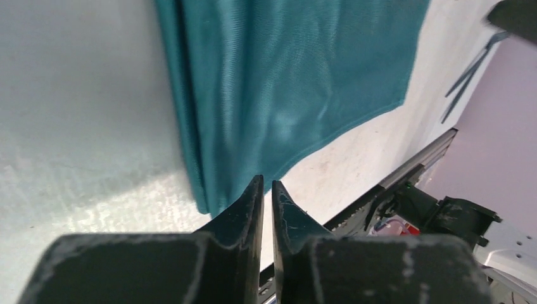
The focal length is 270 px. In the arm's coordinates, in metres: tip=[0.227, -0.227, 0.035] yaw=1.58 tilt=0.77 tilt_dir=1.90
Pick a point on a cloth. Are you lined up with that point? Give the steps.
Cloth: at (291, 68)
Spot straight below the gripper: (239, 164)
Offset right in the image ≈ 0.043 m
Offset up in the image ≈ 0.048 m
Image right, in the arm's axes = (cos(yaw), sin(yaw)) = (cos(1.58), sin(1.58)) = (-0.009, 1.000)
Image up, in the arm's axes = (-sin(yaw), cos(yaw)) = (-1.000, -0.009)
Move = offset right × image right + offset up × image up = 0.043 × (-0.009, 1.000) + 0.048 × (-1.000, -0.009) = (-0.048, 0.043) m
New position = tip + move = (0.227, -0.227) + (-0.048, 0.043) = (0.179, -0.184) m
Length of the move = √((-0.048)² + 0.043²) = 0.064 m
Lined up (within 0.02 m)? 0.064 ≥ 0.02, so no
